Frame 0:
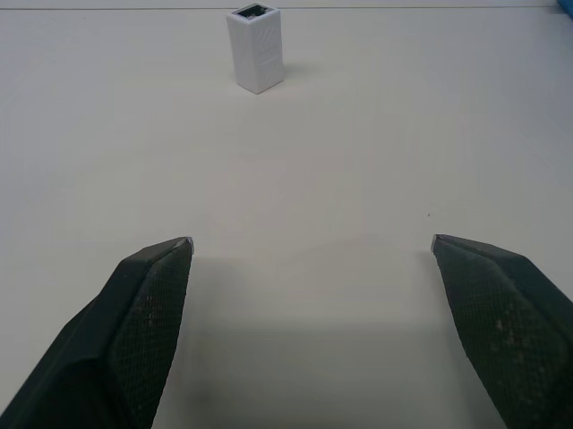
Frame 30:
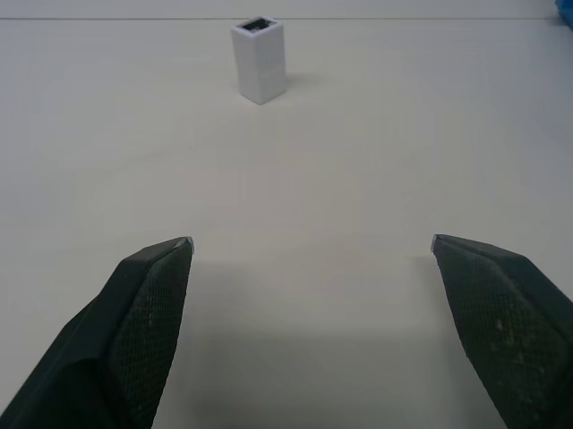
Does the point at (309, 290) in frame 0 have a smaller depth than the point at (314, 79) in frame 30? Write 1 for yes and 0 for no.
1

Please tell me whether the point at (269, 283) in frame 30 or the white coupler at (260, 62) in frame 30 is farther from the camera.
white coupler at (260, 62) in frame 30

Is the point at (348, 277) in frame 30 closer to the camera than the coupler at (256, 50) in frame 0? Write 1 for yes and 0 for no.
1

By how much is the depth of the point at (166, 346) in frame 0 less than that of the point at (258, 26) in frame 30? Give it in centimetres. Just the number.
8.4

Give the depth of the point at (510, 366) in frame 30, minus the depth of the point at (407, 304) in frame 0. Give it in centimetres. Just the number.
-3.0

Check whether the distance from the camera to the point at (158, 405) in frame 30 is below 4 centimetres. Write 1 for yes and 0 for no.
0

